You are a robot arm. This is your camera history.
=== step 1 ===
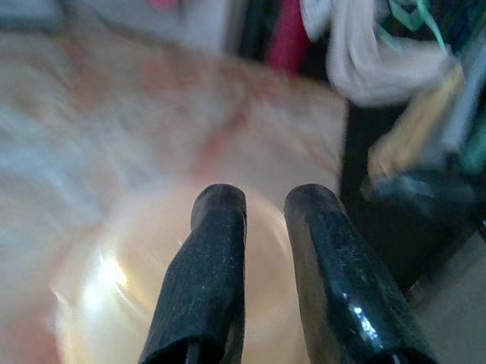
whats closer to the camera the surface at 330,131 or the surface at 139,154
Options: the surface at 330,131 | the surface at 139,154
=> the surface at 139,154
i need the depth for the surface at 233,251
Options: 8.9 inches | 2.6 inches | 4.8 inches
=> 2.6 inches
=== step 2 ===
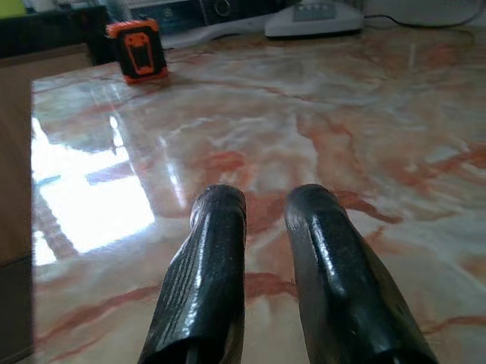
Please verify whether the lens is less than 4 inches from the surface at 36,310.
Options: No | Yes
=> No
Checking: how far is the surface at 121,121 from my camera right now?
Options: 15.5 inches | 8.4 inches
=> 15.5 inches
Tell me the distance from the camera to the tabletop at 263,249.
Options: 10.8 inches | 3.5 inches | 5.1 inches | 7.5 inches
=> 7.5 inches
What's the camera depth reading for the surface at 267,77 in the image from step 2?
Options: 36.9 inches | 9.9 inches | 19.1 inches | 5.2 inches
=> 19.1 inches
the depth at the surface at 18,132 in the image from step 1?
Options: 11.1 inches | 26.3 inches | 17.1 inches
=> 11.1 inches
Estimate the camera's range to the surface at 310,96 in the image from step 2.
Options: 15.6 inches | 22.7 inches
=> 15.6 inches
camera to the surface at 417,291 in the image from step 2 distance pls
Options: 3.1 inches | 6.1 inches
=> 6.1 inches
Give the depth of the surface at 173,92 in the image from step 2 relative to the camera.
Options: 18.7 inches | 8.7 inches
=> 18.7 inches
